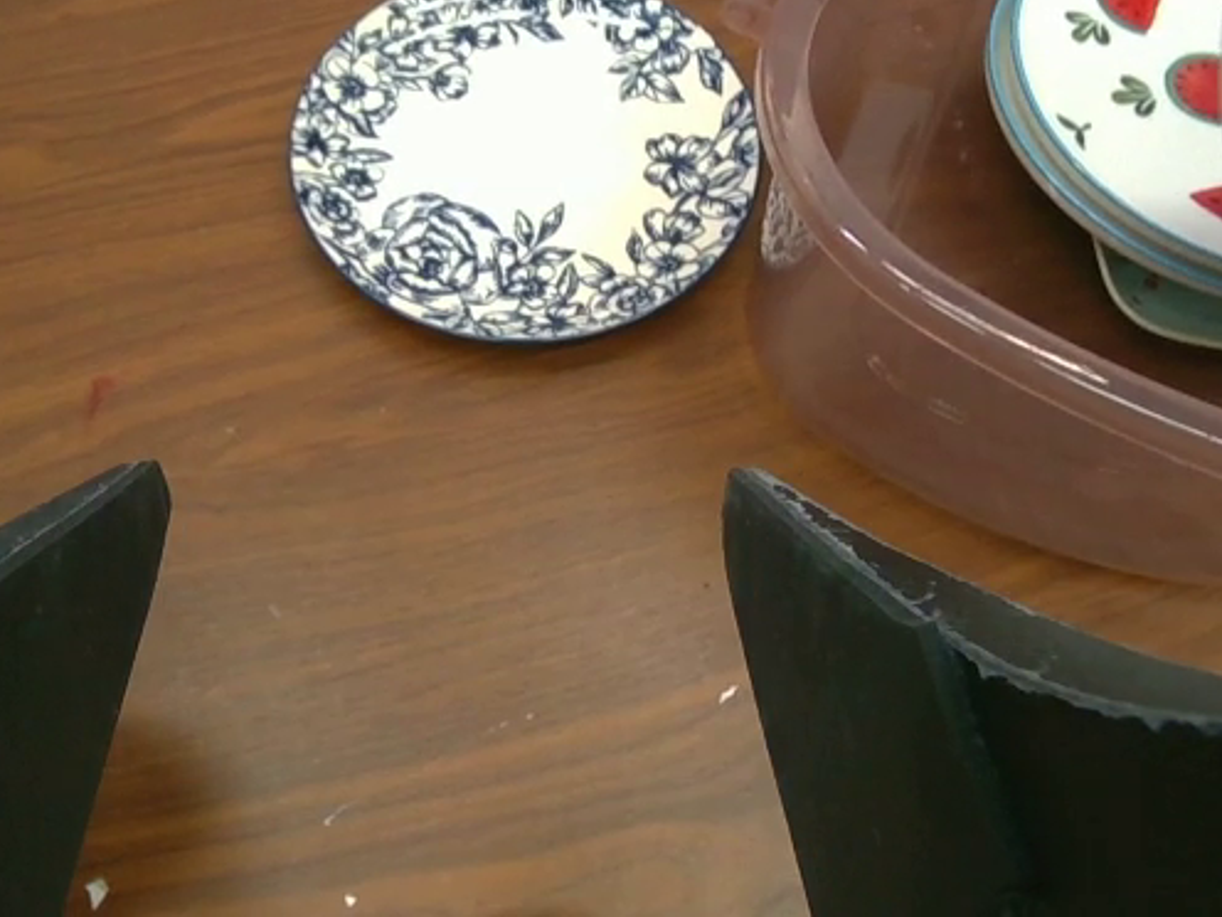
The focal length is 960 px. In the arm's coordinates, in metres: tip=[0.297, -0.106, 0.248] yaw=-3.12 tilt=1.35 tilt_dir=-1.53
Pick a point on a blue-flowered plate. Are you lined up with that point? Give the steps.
Blue-flowered plate: at (526, 151)
Spot straight below the gripper: (493, 708)
Gap right in the picture ≈ 0.015 m
Gap up in the picture ≈ 0.245 m
Picture right, in the arm's axes = (cos(yaw), sin(yaw)) = (cos(-3.12), sin(-3.12)) = (-1.000, -0.022)
Picture up, in the arm's axes = (-sin(yaw), cos(yaw)) = (0.022, -1.000)
Move = gap right × picture right + gap up × picture up = 0.015 × (-1.000, -0.022) + 0.245 × (0.022, -1.000) = (-0.010, -0.245) m
Target = tip + move = (0.297, -0.106) + (-0.010, -0.245) = (0.287, -0.351) m
Distance to move = √((-0.010)² + (-0.245)²) = 0.245 m
Lined up (within 0.02 m)? 0.245 ≥ 0.02, so no
